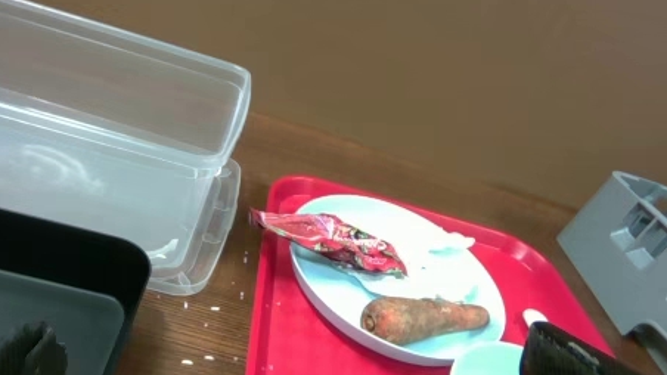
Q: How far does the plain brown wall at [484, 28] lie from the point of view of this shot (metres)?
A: 0.572 metres
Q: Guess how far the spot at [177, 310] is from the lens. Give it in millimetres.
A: 304 millimetres
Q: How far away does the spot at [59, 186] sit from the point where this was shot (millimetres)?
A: 340 millimetres
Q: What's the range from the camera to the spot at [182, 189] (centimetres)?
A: 28.1 centimetres
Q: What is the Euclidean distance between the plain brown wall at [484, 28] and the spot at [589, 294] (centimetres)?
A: 31.3 centimetres
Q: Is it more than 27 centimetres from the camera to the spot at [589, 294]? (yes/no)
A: yes
